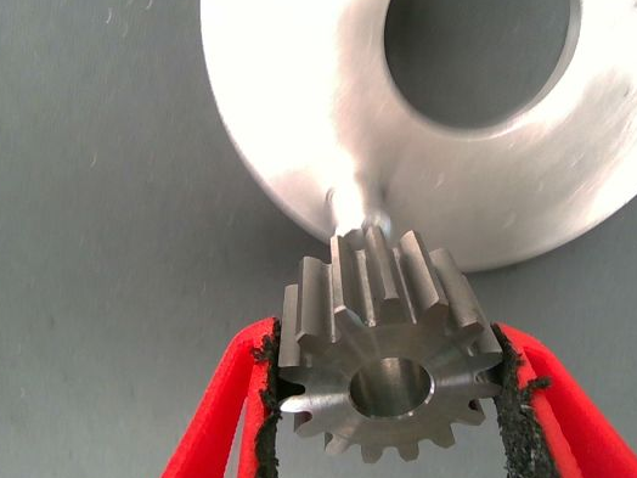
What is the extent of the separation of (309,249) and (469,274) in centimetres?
5.3

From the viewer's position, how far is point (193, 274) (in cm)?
15.0

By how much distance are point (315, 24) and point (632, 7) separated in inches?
3.13

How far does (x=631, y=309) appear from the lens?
0.16 meters

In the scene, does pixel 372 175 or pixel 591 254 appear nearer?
pixel 372 175

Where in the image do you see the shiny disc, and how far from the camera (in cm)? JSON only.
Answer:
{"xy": [296, 111], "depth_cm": 12.2}

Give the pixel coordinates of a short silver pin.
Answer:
(362, 218)

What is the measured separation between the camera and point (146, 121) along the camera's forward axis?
0.414 feet

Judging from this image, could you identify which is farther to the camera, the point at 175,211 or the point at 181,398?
the point at 181,398

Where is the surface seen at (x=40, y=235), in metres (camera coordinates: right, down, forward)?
(-0.082, -0.001, 0.142)

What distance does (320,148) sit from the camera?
127 mm

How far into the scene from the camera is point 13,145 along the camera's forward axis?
0.424 feet

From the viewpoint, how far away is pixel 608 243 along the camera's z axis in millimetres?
149

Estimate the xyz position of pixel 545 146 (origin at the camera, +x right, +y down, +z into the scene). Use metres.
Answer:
(0.063, -0.026, 0.128)

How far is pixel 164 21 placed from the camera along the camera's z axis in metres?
0.11

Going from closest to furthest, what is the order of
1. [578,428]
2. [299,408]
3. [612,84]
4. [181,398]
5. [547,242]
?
[578,428]
[299,408]
[612,84]
[547,242]
[181,398]

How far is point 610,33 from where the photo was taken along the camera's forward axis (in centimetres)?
11.5

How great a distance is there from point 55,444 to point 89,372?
4.1 centimetres

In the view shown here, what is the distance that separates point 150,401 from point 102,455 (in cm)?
3.6
